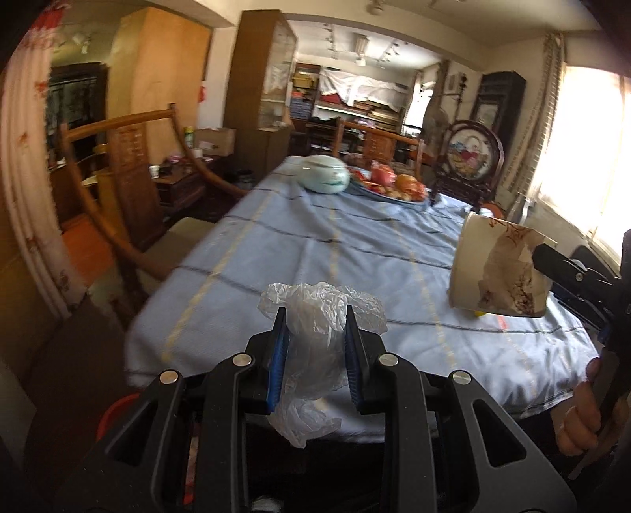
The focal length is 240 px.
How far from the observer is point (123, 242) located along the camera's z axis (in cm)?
42.5

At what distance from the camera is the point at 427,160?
2.777 metres

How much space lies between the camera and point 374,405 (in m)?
0.062

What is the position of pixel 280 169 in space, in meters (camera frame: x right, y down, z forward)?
(-0.118, -0.272, 0.751)

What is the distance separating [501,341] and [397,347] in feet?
0.680

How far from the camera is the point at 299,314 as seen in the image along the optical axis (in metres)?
0.105

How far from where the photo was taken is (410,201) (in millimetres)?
711

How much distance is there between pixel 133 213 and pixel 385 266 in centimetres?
77.2

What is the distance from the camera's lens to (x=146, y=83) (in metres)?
1.147

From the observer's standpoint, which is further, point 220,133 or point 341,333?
point 220,133

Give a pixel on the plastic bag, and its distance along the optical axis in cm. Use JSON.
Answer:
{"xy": [316, 336], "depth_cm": 9.9}

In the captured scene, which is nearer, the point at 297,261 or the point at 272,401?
the point at 272,401

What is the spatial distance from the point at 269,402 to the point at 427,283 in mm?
383

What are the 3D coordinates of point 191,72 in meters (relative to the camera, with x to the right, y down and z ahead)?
(-1.200, -1.727, 1.616)

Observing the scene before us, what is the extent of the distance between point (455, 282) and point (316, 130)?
409.5cm

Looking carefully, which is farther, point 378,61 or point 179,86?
point 378,61

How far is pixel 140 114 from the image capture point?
0.537m

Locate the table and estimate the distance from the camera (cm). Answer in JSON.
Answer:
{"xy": [316, 245], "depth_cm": 41.6}

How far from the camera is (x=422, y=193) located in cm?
71.7
